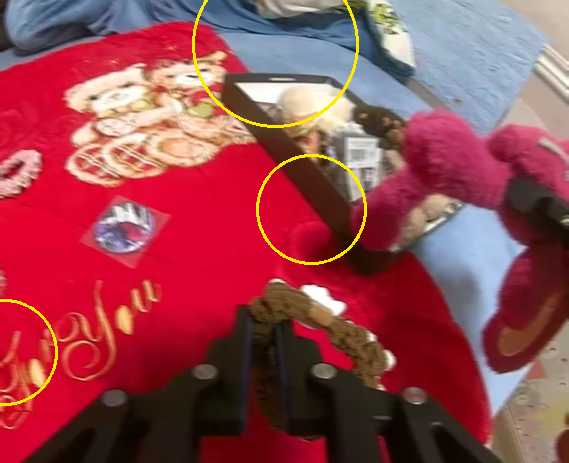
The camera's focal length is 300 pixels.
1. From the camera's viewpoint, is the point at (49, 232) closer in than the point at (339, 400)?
No
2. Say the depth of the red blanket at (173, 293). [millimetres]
220 mm
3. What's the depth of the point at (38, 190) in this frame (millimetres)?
238 mm
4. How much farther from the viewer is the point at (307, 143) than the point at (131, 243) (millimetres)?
78 mm
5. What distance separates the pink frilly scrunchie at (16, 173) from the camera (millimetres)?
238 mm
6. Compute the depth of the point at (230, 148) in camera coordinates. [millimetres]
343 mm
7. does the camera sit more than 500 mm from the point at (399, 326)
No
